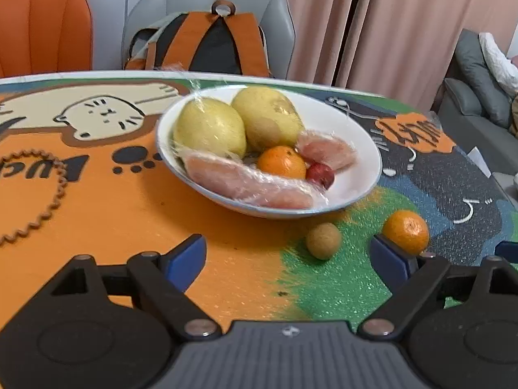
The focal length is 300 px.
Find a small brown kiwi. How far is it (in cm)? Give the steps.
Pixel: (324, 241)
Edges: (310, 254), (337, 227)
Size in pixels = √((337 - 310)² + (254 - 227)²) = 38 px
Physical size ≈ 2.7 cm
Distance = focal length × physical size / size in pixels = 300 × 2.7 / 38 = 21.3 cm
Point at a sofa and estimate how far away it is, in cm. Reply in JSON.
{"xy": [496, 106], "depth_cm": 162.4}
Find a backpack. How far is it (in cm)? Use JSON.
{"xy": [206, 45], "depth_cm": 66.2}
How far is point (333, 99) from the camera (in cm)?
48.0
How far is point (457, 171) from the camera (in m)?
0.38
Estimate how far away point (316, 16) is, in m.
1.44
